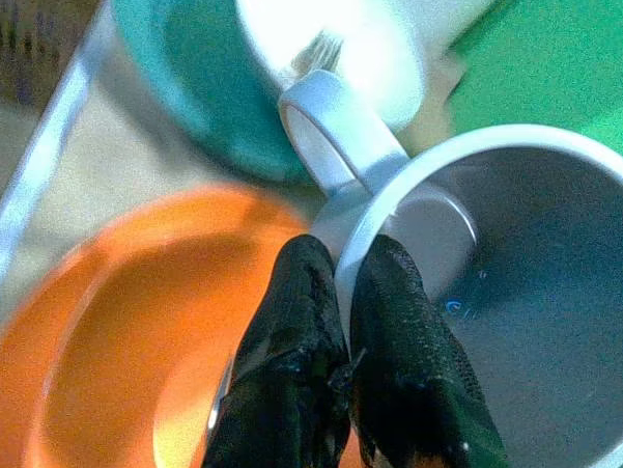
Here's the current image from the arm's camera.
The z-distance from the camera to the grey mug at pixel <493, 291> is 144 mm.
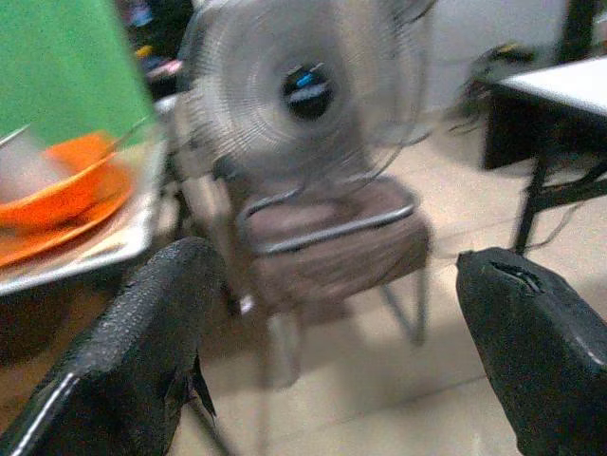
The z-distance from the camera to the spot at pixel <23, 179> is 410 mm.
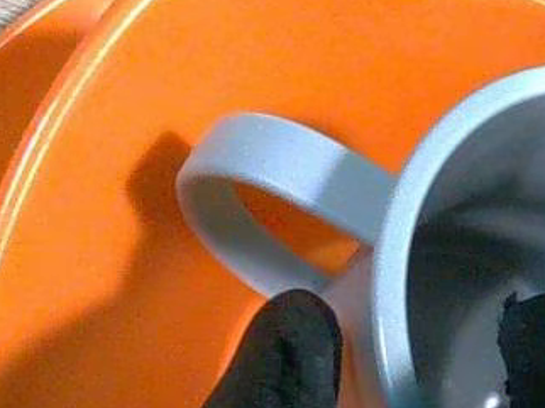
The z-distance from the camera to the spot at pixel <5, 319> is 103 mm.
